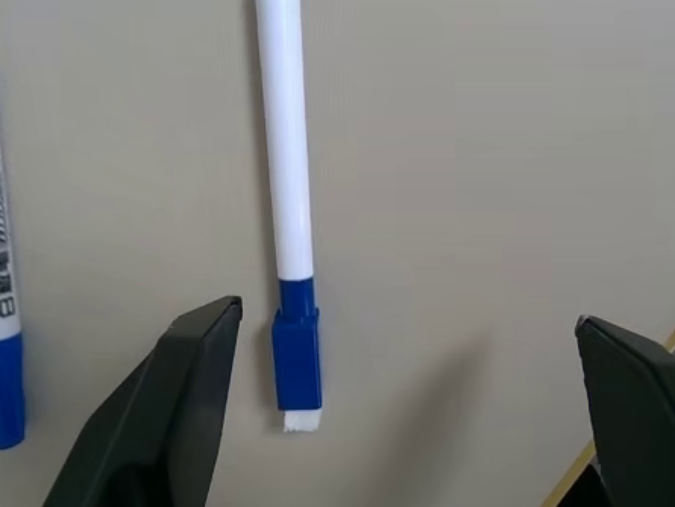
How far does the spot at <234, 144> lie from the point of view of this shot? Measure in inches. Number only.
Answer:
5.9
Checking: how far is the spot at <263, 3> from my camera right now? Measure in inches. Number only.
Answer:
5.4
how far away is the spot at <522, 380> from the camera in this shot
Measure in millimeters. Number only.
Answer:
164
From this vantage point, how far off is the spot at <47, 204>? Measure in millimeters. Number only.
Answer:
154
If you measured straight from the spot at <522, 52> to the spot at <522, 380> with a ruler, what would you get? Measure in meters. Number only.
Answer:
0.086
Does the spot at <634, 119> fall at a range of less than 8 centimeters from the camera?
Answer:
no
